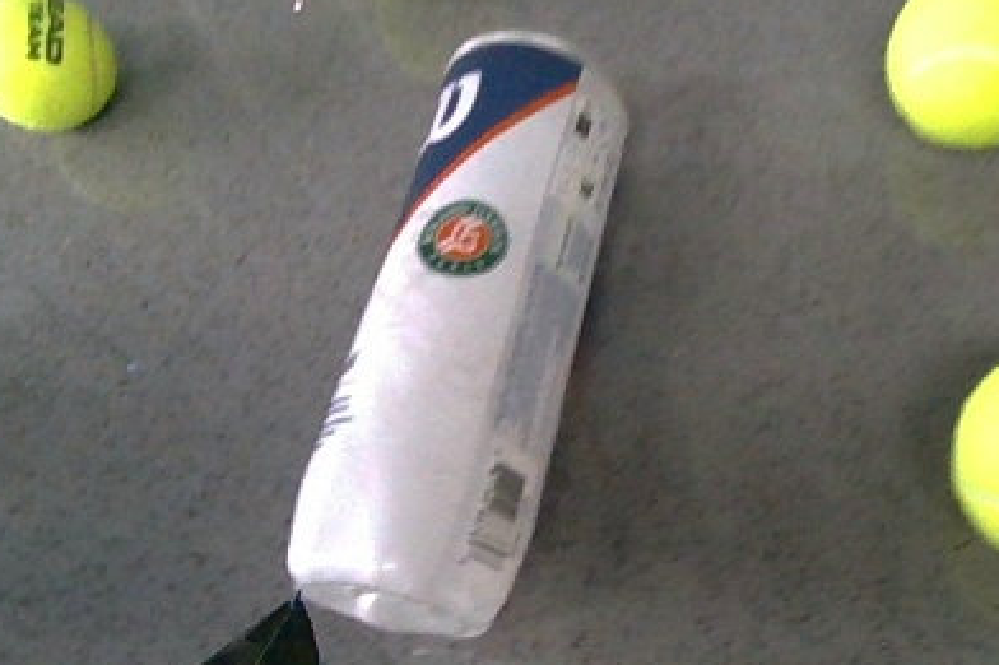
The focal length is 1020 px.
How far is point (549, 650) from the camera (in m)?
0.338
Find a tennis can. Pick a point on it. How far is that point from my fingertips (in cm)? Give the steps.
Where the fingertips would meet: pixel (718, 637), depth ~ 10.0 cm
Tennis can: pixel (475, 342), depth ~ 32.0 cm
Forward = object depth - fingertip depth = 32.0 - 10.0 = 22.0 cm
Right of the fingertips ~ -5.9 cm
Down from the fingertips ~ -4.4 cm
Straight-line distance = sqrt(forward**2 + right**2 + down**2) = sqrt(22.0**2 + (-5.9)**2 + (-4.4)**2) = 23.2 cm
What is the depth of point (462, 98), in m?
0.369
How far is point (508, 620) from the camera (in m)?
0.346
